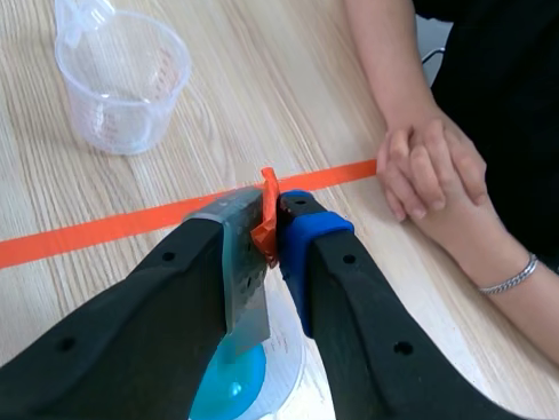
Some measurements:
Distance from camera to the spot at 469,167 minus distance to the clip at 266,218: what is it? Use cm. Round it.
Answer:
29
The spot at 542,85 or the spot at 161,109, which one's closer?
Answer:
spot at 161,109
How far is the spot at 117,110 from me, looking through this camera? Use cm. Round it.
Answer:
32
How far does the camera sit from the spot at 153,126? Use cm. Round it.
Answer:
35
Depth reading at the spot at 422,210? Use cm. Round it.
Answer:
44
